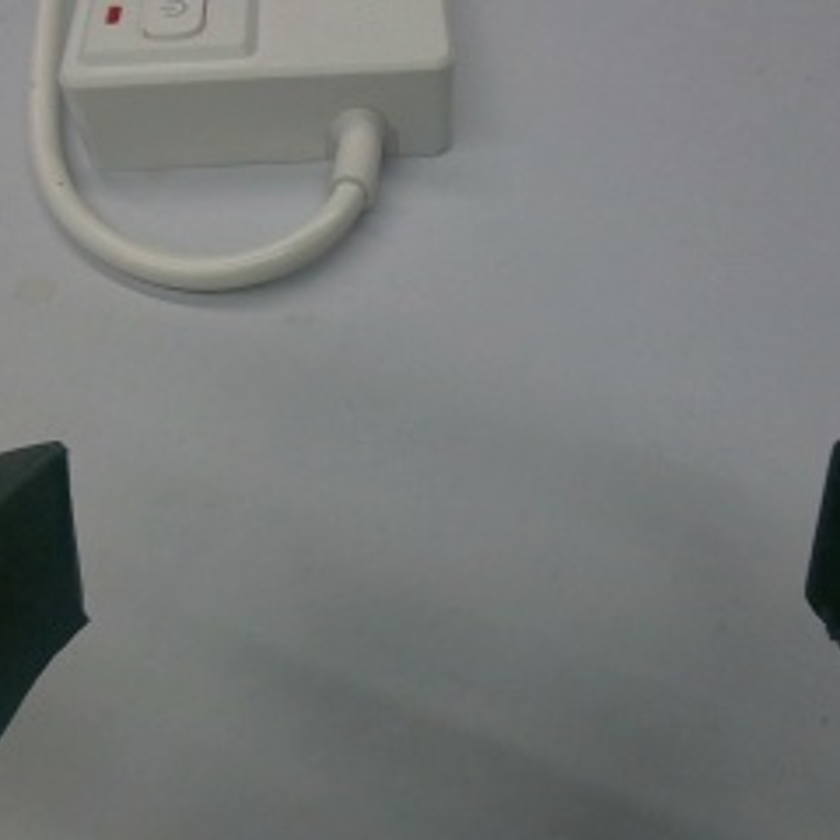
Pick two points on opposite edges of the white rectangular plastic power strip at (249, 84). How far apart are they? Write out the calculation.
Physical size ≈ 8.4 cm
Endpoints: (61, 84), (449, 84)
Apparent size = 449 − 61 = 388 px
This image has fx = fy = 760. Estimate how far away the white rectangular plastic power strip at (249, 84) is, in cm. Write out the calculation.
Depth = focal length × physical size / apparent size = 760 × 8.4 / 388 = 16.5 cm
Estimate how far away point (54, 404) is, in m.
0.151
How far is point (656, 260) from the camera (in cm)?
16.4
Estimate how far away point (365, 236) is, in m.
0.170
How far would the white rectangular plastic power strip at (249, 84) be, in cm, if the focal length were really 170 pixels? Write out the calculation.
Depth = focal length × physical size / apparent size = 170 × 8.4 / 388 = 3.7 cm
